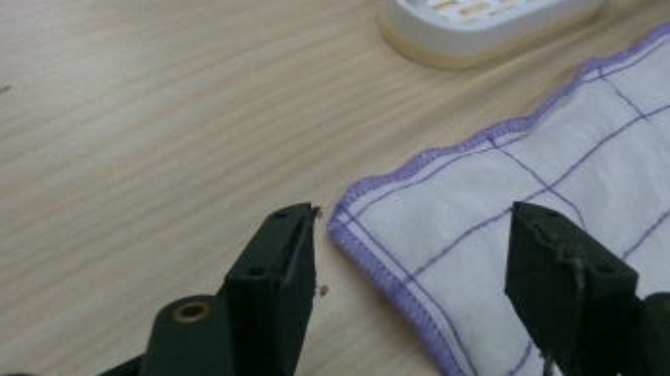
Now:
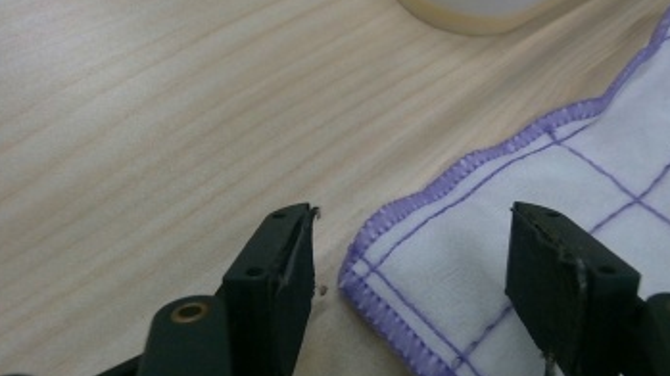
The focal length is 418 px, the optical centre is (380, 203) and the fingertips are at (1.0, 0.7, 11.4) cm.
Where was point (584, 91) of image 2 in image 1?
[521, 113]
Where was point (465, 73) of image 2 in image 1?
[432, 96]
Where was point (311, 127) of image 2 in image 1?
[313, 124]
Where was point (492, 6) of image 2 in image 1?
[454, 48]
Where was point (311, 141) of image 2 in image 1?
[313, 133]
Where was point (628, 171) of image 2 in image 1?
[545, 169]
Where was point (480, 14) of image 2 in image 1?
[446, 53]
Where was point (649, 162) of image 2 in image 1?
[560, 163]
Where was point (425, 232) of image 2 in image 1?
[394, 198]
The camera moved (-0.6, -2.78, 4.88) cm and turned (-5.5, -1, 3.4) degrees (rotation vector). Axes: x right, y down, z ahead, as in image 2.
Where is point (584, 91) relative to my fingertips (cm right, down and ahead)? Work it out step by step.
In image 1: (521, 113)
Lens distortion: small
Corrected for the turn = (521, 113) rotated by (5.5, 1, -3.4) degrees = (526, 61)
Parallax in x = 526 - 584 = -58 px
Pixels from centre = 526 - 380 = 146 px
Depth = (focal length * move right - pixels from centre * move ahead) / parallax = (418 * (-0.6) - 146 * 4.88) / (-58) = (-250.8 - 712.48) / (-58) = -963.28 / (-58) = 16.6 cm
Right of the camera = (x - centre x) * depth / focal length = (584 - 380) * 16.6 / 418 = 8.1 cm
Down from the camera = (y - centre y) * depth / focal length = (91 - 203) * 16.6 / 418 = -4.4 cm
From the fingertips = (right, down, depth) - fingertips = (8.1, -4.4, 16.6) - (1.0, 0.7, 11.4) = (7.1, -5.1, 5.2) cm
Between the fingers? no
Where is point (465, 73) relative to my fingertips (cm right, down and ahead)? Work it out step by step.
In image 1: (432, 96)
Lens distortion: small
Corrected for the turn = (432, 96) rotated by (5.5, 1, -3.4) degrees = (433, 48)
Parallax in x = 433 - 465 = -32 px
Pixels from centre = 433 - 380 = 53 px
Depth = (focal length * move right - pixels from centre * move ahead) / parallax = (418 * (-0.6) - 53 * 4.88) / (-32) = (-250.8 - 258.64) / (-32) = -509.44 / (-32) = 15.9 cm
Right of the camera = (x - centre x) * depth / focal length = (465 - 380) * 15.9 / 418 = 3.2 cm
Down from the camera = (y - centre y) * depth / focal length = (73 - 203) * 15.9 / 418 = -4.9 cm
From the fingertips = (right, down, depth) - fingertips = (3.2, -4.9, 15.9) - (1.0, 0.7, 11.4) = (2.2, -5.6, 4.5) cm
Between the fingers? no
